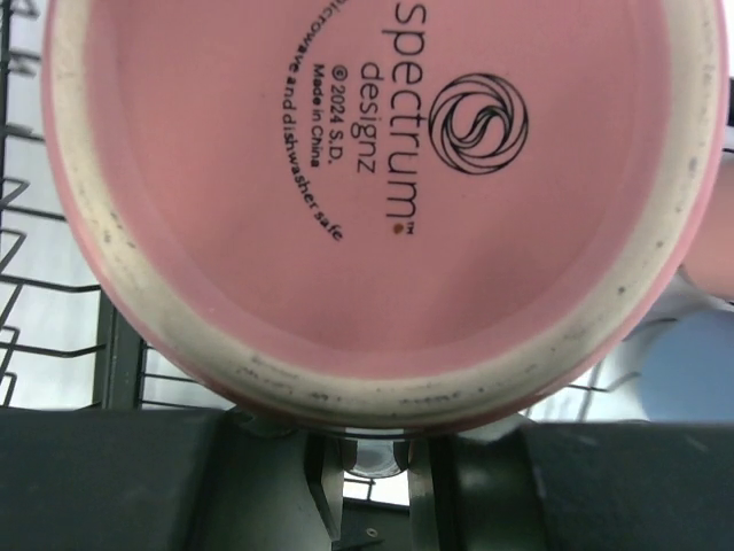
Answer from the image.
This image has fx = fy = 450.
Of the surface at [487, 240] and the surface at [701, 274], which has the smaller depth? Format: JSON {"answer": "surface at [487, 240]"}
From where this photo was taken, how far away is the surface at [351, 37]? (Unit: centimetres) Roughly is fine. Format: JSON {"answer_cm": 5}
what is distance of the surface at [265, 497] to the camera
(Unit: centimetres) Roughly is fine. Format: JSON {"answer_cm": 3}
